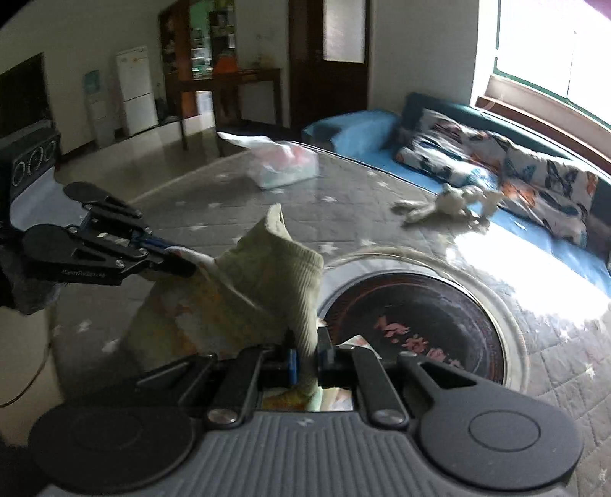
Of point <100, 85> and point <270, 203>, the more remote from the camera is point <100, 85>.
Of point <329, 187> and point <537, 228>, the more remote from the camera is point <537, 228>.
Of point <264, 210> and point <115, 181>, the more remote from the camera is point <115, 181>.
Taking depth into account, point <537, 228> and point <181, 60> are 4817 millimetres apart.
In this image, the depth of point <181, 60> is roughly 3229 millimetres.
